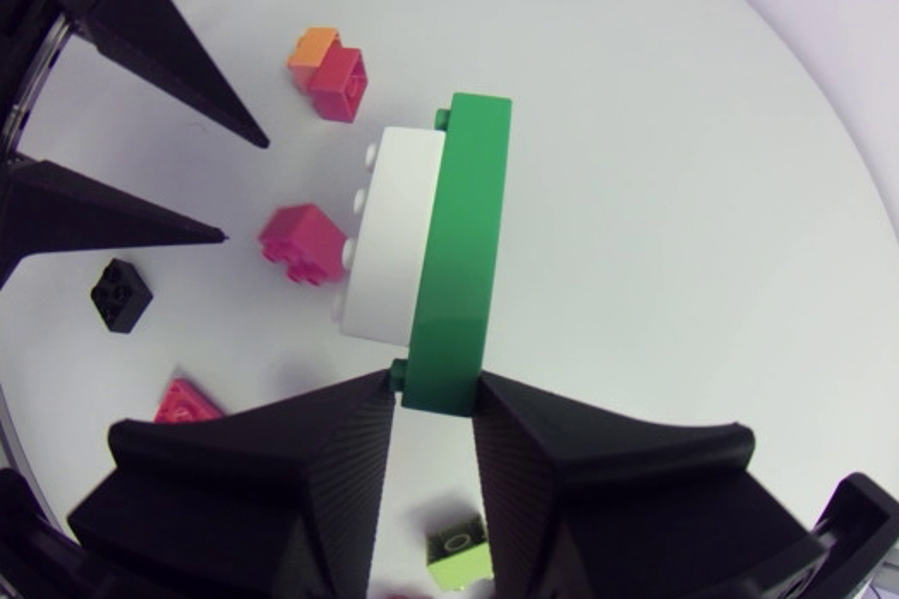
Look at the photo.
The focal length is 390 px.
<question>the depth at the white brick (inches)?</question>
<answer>4.8 inches</answer>
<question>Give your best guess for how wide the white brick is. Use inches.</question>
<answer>0.9 inches</answer>
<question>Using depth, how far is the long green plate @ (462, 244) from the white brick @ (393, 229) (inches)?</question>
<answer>0.9 inches</answer>
